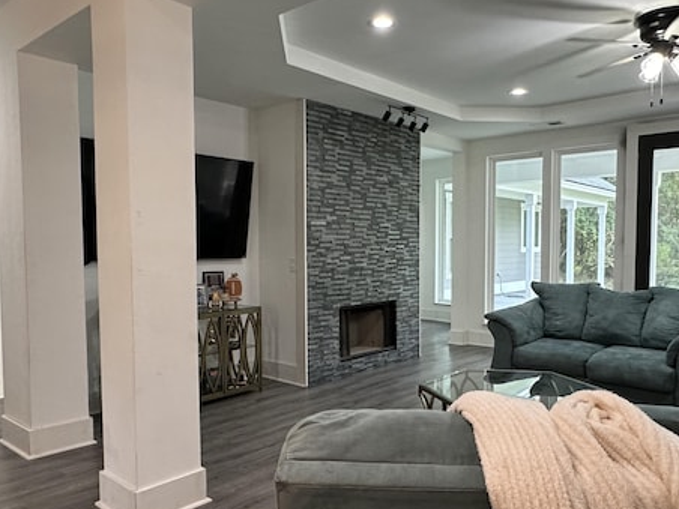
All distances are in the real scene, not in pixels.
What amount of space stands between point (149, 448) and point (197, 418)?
26 cm

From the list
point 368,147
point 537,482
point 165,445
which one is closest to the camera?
point 537,482

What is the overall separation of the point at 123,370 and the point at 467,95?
4065 mm

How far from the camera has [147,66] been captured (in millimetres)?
2368

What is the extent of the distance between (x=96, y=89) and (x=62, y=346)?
1611mm

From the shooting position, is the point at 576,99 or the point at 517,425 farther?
the point at 576,99

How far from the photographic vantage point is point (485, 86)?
481 cm

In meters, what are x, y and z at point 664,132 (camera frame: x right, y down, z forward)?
(3.26, -1.22, 5.23)

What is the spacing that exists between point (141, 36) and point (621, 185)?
503 cm

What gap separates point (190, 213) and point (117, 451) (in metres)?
1.13

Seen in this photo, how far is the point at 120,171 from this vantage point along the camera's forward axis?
2348mm

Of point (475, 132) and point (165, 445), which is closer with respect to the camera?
point (165, 445)

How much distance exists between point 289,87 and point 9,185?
214 centimetres

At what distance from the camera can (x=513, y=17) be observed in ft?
10.8

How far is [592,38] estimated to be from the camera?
11.8 feet

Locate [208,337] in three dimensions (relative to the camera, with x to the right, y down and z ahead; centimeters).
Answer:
(-107, 68, 437)

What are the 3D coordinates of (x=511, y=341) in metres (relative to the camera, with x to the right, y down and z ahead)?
(1.39, 0.71, 4.21)

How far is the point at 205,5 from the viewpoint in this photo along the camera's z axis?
2.97 meters

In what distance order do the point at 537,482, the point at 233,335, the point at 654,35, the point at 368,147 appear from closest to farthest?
the point at 537,482
the point at 654,35
the point at 233,335
the point at 368,147

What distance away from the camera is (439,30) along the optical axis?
3.54 metres

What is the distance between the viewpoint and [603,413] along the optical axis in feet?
2.94

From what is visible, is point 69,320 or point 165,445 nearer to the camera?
point 165,445

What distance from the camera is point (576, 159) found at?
238 inches
